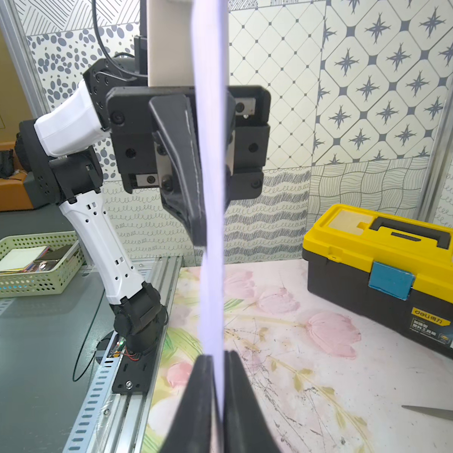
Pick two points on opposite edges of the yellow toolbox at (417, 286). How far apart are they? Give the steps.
Real size ≈ 21.8 cm
Opposite edges: (397, 331), (445, 227)
Apparent size = √((445 - 397)² + (331 - 227)²) = 115 px
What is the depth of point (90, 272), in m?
0.801
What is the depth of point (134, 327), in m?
0.486
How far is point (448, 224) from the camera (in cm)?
68.0
